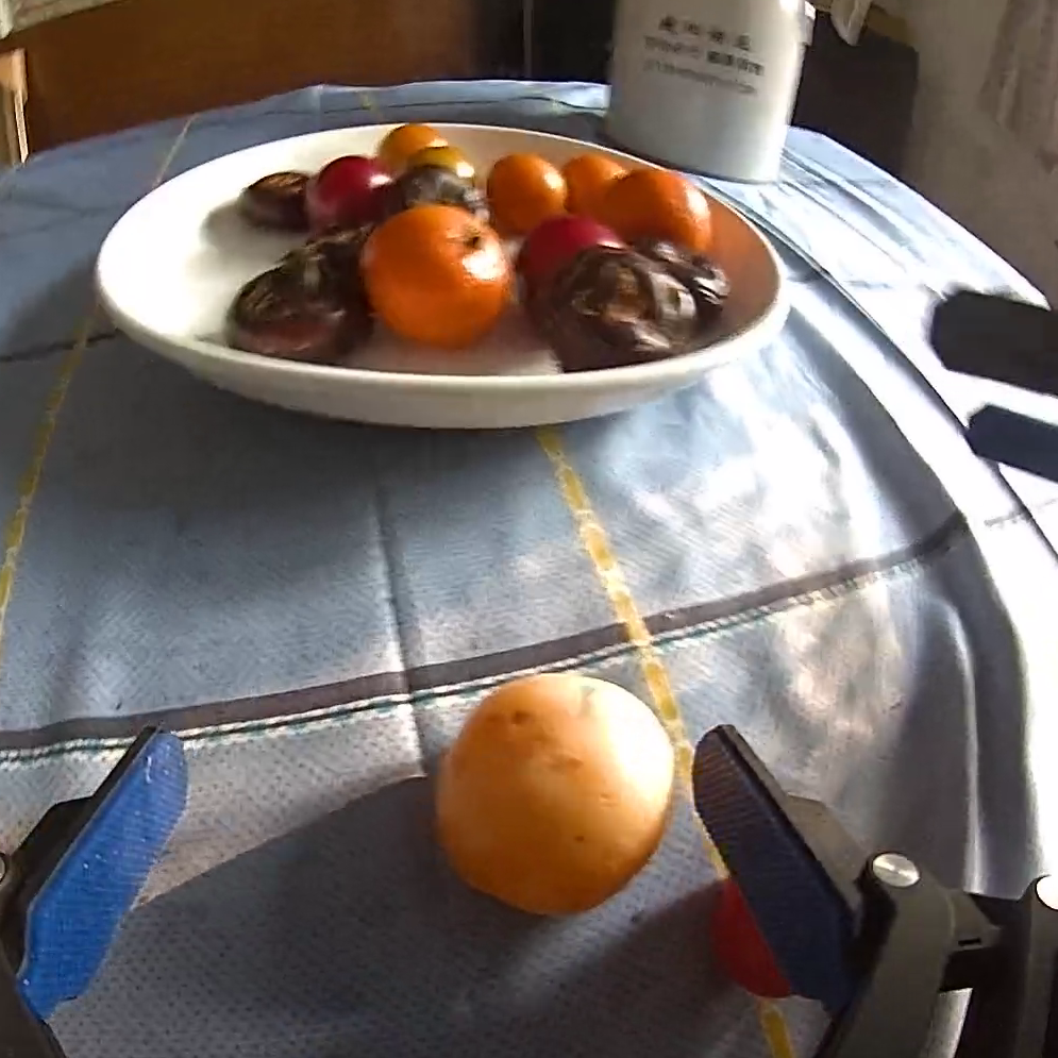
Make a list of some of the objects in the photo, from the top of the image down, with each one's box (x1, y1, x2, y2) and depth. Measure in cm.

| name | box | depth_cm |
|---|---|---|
| yellow-orange round fruit | [376, 123, 443, 175] | 27.2 |
| white plate | [97, 125, 788, 429] | 22.1 |
| yellow-orange round fruit | [485, 153, 568, 236] | 24.5 |
| yellow-orange round fruit | [561, 154, 627, 216] | 25.0 |
| small red fruit | [305, 155, 392, 233] | 22.9 |
| yellow-orange round fruit | [592, 167, 712, 253] | 21.3 |
| yellow-orange round fruit | [360, 204, 513, 349] | 16.9 |
| small red fruit | [517, 215, 623, 297] | 18.5 |
| yellow-orange round fruit | [435, 674, 673, 916] | 9.5 |
| small red fruit | [712, 878, 794, 998] | 9.3 |

